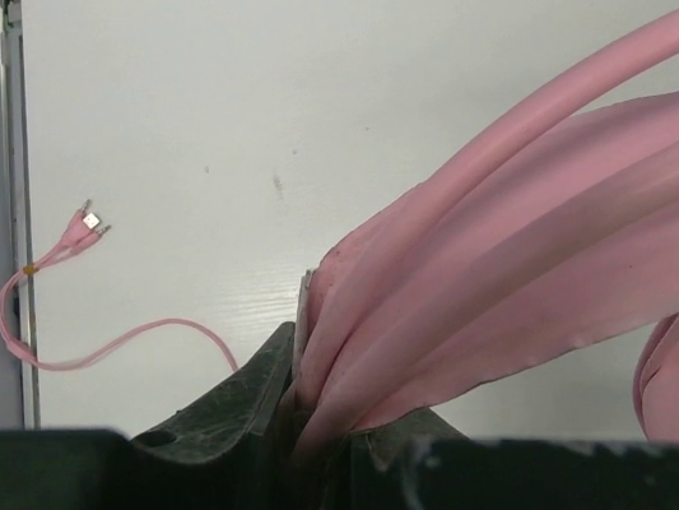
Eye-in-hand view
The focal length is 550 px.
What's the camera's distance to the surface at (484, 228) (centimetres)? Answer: 8.8 centimetres
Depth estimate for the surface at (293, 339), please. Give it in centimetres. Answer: 12.5 centimetres
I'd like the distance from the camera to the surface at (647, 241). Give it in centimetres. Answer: 7.7 centimetres
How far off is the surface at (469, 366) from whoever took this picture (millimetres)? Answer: 84 millimetres
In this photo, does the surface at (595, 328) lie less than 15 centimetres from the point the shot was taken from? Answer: Yes
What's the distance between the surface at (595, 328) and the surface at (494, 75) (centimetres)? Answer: 51.5 centimetres
